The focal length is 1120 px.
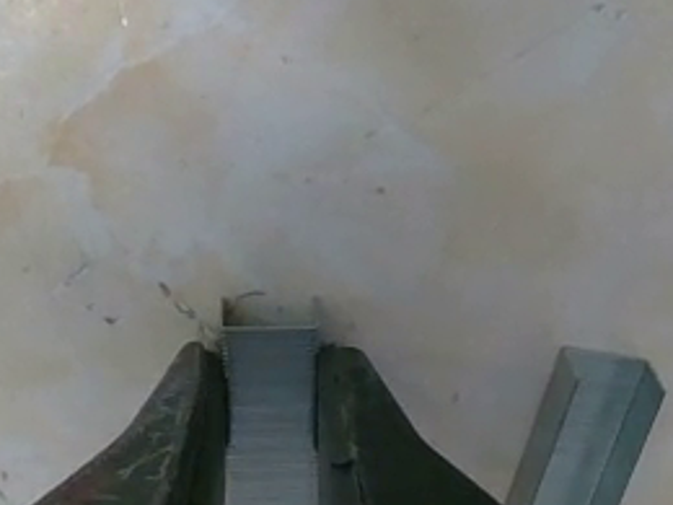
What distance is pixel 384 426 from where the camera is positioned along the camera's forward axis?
0.110 metres

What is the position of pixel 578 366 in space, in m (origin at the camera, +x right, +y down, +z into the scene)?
(0.032, 0.015, 0.152)

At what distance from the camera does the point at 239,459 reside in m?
0.155

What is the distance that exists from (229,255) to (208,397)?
27 millimetres

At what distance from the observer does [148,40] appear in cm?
13.0

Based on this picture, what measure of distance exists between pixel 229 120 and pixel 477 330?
0.044 m

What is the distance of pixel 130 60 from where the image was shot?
5.14 inches

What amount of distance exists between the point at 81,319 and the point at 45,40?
0.038 m

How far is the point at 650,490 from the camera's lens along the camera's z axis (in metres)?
0.165

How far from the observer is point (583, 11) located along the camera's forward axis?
0.131 meters

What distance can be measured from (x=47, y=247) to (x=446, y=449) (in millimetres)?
62

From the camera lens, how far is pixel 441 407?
0.156m

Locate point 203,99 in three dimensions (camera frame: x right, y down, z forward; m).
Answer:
(-0.016, -0.018, 0.133)

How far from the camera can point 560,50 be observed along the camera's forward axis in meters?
0.133

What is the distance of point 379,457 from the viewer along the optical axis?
0.101 meters

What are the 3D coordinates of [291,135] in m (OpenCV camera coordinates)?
(-0.006, -0.014, 0.136)
